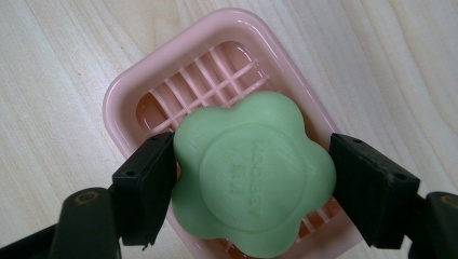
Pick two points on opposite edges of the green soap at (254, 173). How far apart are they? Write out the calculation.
Actual span ≈ 4.9 cm
Opposite edges: (182, 171), (335, 177)
Span in the image = sqrt((335 - 182)^2 + (177 - 171)^2) = 153 px
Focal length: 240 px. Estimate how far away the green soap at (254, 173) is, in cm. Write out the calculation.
Distance from the camera = focal length * actual span / span in the image = 240 * 4.9 / 153 = 7.7 cm
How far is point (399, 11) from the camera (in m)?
0.132
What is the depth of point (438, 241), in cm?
5.2
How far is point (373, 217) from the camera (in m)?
0.069
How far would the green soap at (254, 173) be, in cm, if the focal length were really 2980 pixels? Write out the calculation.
Distance from the camera = focal length * actual span / span in the image = 2980 * 4.9 / 153 = 95.4 cm
